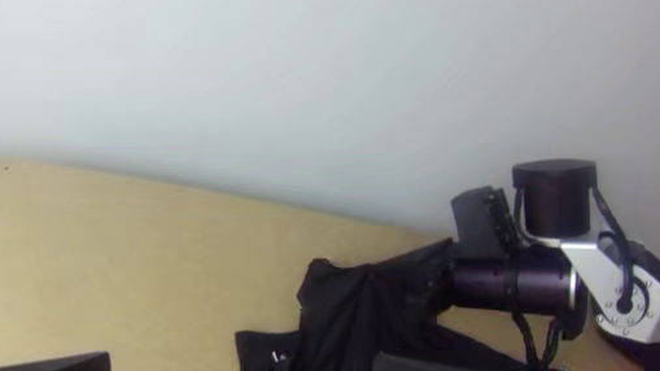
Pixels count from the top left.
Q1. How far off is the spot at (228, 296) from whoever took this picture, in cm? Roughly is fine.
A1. It's about 44 centimetres away.

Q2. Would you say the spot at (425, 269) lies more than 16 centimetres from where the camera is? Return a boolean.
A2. True

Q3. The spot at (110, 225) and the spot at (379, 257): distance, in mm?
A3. I'd say 346 millimetres.

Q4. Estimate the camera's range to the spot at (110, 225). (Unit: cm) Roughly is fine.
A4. Maybe 47 centimetres.

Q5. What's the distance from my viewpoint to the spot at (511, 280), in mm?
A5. Roughly 345 millimetres.

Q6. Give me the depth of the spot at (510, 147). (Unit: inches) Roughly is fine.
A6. It's 29 inches away.

